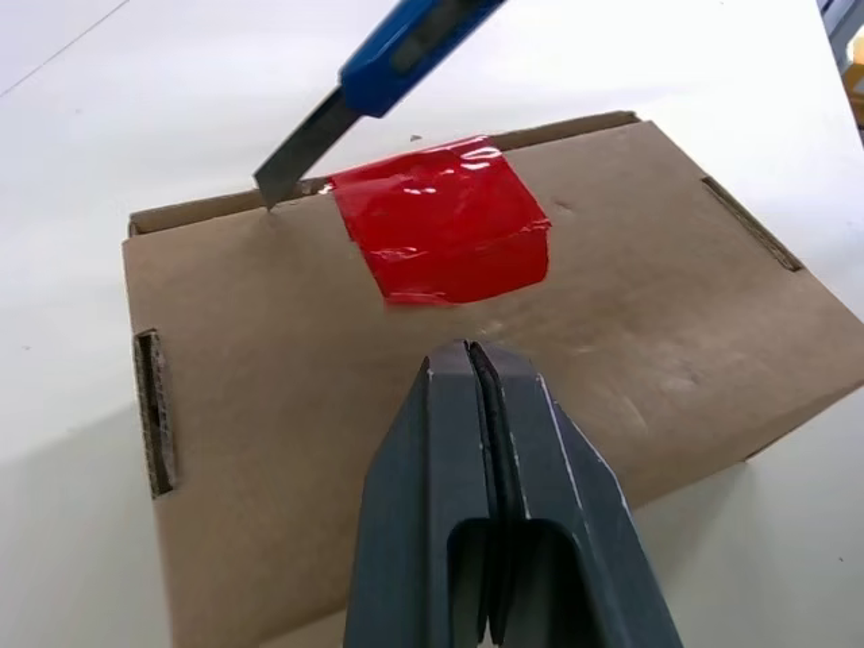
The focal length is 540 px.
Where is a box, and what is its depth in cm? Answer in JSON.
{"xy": [682, 336], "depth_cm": 11.9}
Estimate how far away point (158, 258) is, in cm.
12.4
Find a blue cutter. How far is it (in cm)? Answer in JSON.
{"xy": [421, 30], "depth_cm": 10.4}
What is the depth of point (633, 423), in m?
0.107
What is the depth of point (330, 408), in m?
0.103
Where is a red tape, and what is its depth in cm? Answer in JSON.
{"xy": [448, 230], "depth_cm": 13.0}
